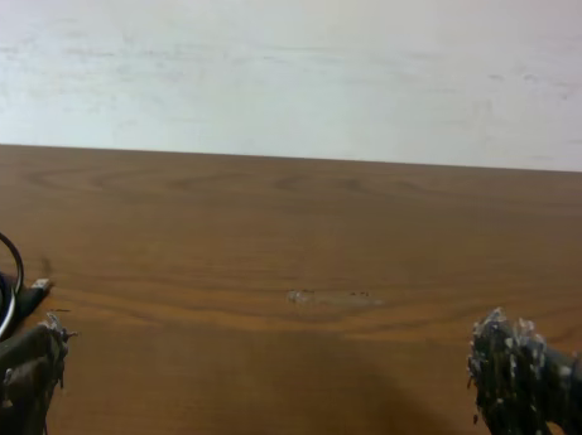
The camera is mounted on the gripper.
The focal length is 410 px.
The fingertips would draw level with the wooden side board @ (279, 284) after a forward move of 24 cm.
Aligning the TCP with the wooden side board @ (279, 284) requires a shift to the right.
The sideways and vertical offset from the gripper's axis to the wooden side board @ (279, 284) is 2 cm right and 14 cm down.
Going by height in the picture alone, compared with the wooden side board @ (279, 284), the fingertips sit lower.
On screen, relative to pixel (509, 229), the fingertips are lower.
